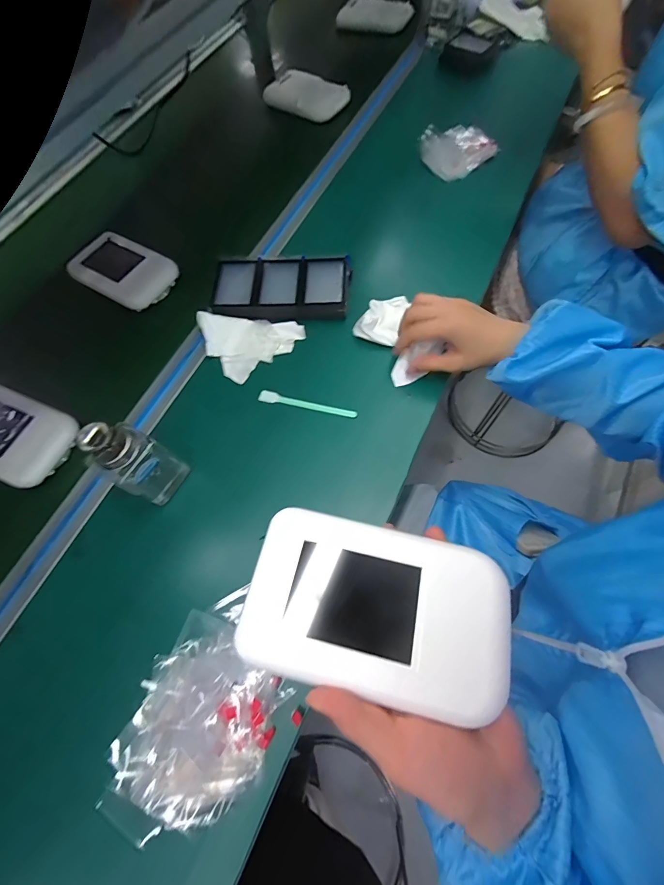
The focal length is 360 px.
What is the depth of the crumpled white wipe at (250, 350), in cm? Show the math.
Edges: (196, 323), (305, 336)
True span ≈ 14.3 cm
Apparent span = √((305 − 196)² + (336 − 323)²) = 110 px
Depth = focal length × true span ÷ apparent span = 360 × 14.3 ÷ 110 = 46.8 cm
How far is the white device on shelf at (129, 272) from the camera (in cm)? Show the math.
Edges: (79, 251), (167, 295)
True span ≈ 14.5 cm
Apparent span = √((167 − 79)² + (295 − 251)²) = 98 px
Depth = focal length × true span ÷ apparent span = 360 × 14.5 ÷ 98 = 53.3 cm
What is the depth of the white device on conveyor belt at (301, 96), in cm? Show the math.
Edges: (268, 84), (344, 108)
True span ≈ 14.7 cm
Apparent span = √((344 − 268)² + (108 − 84)²) = 80 px
Depth = focal length × true span ÷ apparent span = 360 × 14.7 ÷ 80 = 66.2 cm
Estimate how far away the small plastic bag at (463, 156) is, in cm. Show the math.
Edges: (419, 150), (498, 150)
True span ≈ 12.9 cm
Apparent span = 498 − 419 = 79 px
Depth = focal length × true span ÷ apparent span = 360 × 12.9 ÷ 79 = 58.8 cm
